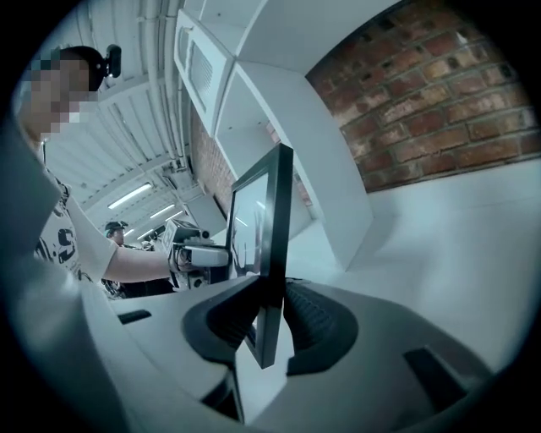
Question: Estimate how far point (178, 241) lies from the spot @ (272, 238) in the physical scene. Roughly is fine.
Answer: 22 centimeters

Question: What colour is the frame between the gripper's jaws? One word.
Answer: Black

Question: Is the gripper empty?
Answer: No, it's holding a frame.

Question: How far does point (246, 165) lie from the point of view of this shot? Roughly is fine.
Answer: 44 centimeters

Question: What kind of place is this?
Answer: It is an indoor space with white furniture, a brick wall and strip lights on the ceiling.

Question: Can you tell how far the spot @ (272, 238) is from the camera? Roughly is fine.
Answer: 10 centimeters

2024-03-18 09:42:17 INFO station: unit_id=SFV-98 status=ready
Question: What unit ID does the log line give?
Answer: The log line gives the unit ID as SFV-98.

